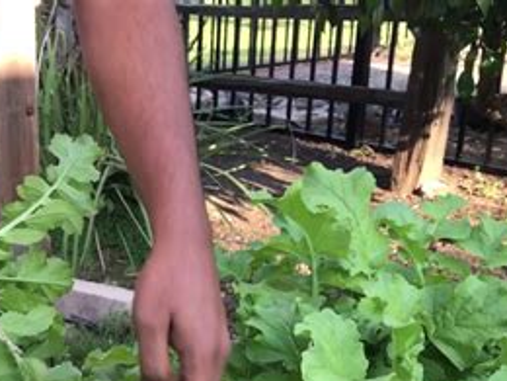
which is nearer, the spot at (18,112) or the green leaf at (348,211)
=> The closer one is the green leaf at (348,211).
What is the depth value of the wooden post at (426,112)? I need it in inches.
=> 160.3 inches, roughly.
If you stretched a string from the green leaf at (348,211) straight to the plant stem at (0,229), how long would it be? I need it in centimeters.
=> About 32.9 centimeters apart.
